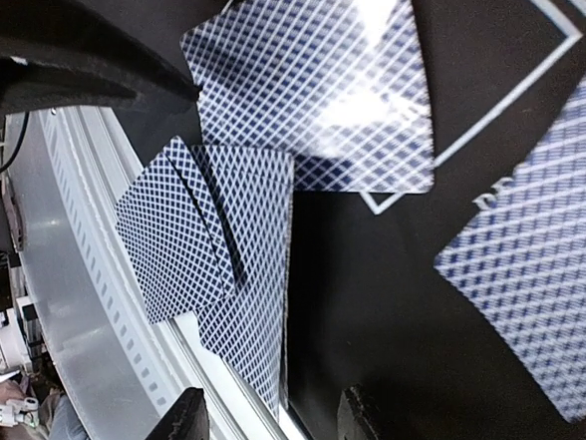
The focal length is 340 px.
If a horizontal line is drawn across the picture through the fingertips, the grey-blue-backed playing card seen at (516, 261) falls above it.
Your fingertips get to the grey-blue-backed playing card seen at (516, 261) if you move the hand 5 cm to the right, 5 cm up and 1 cm back.
